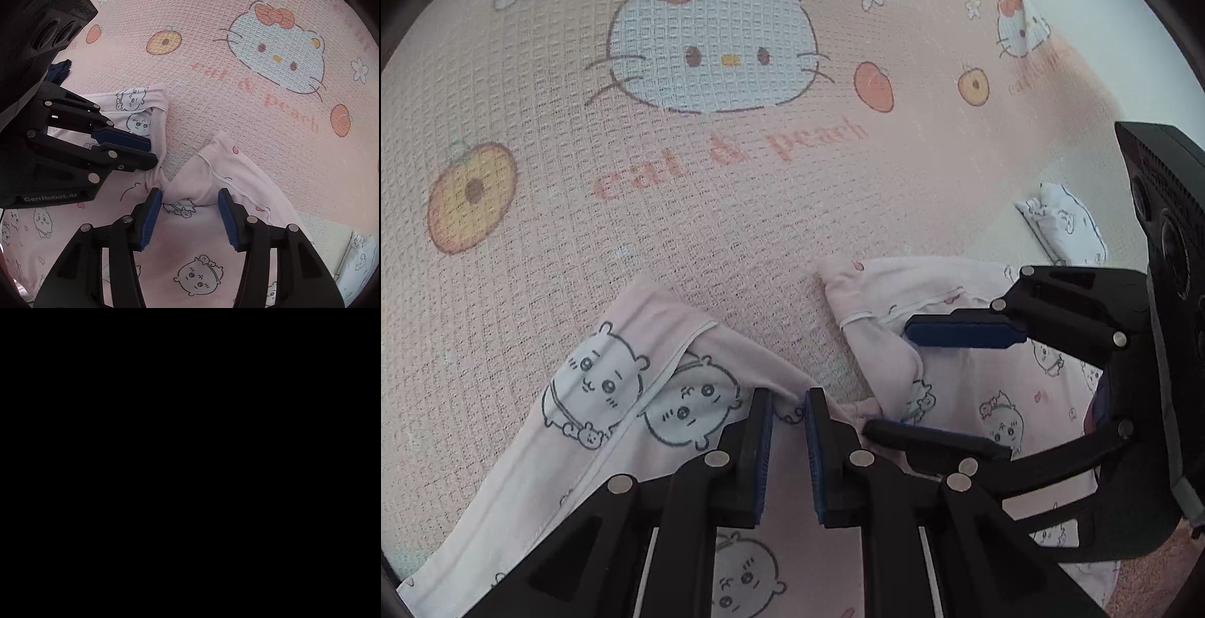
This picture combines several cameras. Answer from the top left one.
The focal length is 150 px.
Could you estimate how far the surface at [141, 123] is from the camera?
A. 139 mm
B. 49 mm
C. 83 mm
A
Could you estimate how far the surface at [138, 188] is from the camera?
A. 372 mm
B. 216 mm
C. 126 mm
C
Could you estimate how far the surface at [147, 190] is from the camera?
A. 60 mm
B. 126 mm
B
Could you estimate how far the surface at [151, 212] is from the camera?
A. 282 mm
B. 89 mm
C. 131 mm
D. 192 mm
B
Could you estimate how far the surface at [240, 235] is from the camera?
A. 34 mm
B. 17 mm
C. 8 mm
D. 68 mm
D
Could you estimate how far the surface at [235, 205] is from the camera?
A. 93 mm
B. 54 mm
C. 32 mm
A
